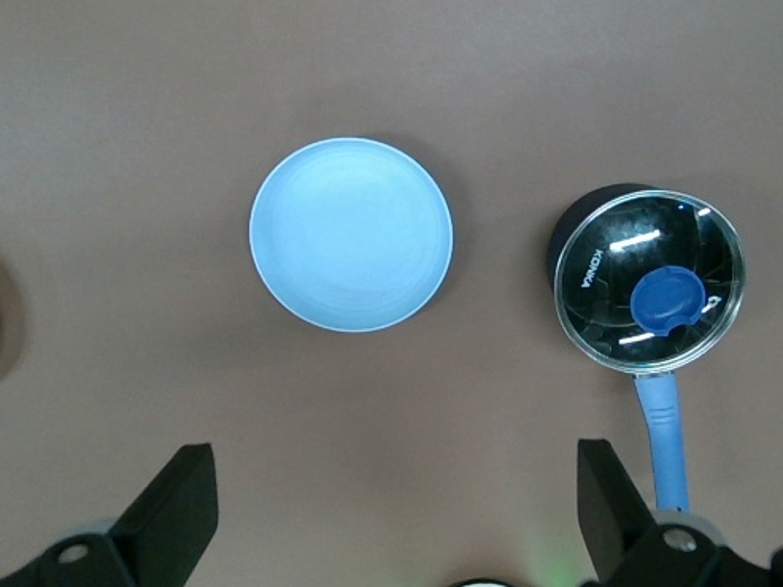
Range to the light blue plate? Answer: 62.3 cm.
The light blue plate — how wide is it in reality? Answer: 19.8 cm.
